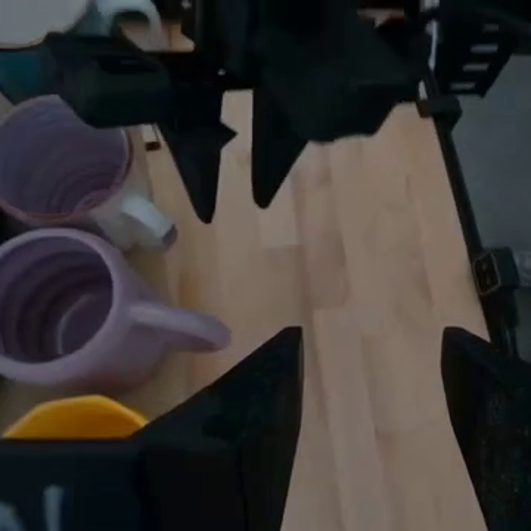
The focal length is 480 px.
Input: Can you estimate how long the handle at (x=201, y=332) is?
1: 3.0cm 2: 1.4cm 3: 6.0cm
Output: 3
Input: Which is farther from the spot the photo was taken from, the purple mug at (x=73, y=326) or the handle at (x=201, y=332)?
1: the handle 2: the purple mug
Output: 2
